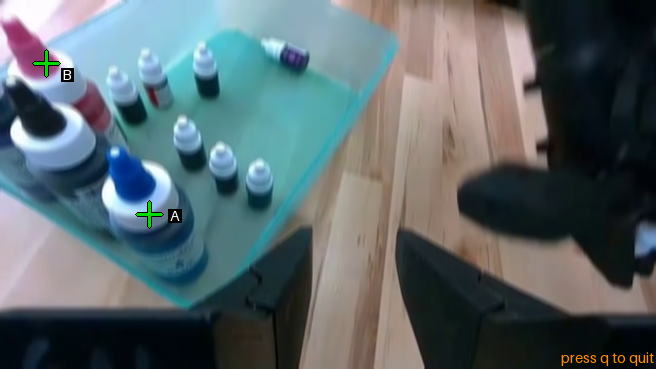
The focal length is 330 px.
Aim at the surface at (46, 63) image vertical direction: up
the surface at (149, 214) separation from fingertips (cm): 9
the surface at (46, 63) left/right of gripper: left
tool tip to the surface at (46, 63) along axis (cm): 7
